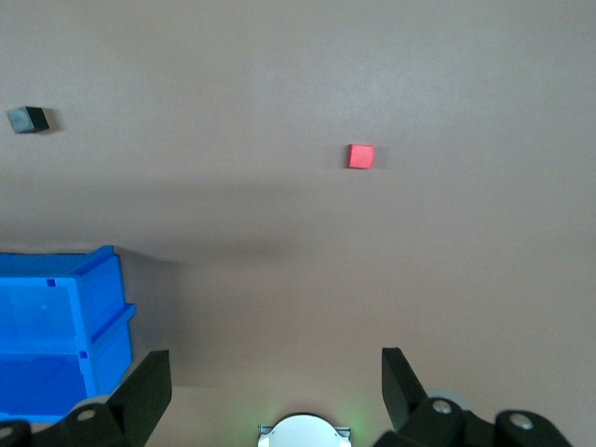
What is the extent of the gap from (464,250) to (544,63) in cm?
31.2

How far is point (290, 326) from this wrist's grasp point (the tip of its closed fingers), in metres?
0.527

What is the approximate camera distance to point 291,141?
587 mm

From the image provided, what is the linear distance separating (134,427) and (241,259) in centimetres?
52.8

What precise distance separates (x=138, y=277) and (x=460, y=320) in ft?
1.961

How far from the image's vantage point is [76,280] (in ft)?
1.673

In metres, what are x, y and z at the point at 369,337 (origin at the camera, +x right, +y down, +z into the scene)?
(0.129, 0.211, 0.673)

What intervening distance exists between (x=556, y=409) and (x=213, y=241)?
2.400 feet

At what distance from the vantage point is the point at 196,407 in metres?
0.734

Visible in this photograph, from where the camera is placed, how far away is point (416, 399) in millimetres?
113

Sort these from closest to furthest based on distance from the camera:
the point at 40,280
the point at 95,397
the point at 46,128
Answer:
the point at 40,280, the point at 95,397, the point at 46,128

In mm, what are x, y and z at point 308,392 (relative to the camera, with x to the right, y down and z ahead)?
(17, 332, 711)

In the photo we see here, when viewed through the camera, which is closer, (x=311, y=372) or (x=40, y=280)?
(x=40, y=280)

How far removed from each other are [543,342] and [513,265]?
0.168 m

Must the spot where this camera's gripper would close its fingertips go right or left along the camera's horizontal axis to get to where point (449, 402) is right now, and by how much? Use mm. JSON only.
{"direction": "right", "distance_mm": 54}

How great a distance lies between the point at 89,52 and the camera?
1.855 ft

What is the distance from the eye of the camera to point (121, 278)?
66.2 cm

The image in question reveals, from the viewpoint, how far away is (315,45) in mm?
548

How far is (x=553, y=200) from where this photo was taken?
1.942ft

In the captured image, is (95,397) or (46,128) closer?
(95,397)

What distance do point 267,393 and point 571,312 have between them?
585 mm

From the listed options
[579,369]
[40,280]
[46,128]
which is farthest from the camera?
[579,369]

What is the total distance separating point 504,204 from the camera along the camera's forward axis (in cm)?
59.7

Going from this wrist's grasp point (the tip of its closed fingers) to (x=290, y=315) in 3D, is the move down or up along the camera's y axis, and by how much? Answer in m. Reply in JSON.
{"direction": "down", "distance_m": 0.108}

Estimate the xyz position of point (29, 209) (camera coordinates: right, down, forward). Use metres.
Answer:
(-0.485, -0.028, 0.639)

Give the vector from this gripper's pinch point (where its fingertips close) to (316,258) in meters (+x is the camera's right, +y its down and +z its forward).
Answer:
(0.039, -0.001, 0.473)

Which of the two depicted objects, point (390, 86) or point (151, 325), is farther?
point (151, 325)
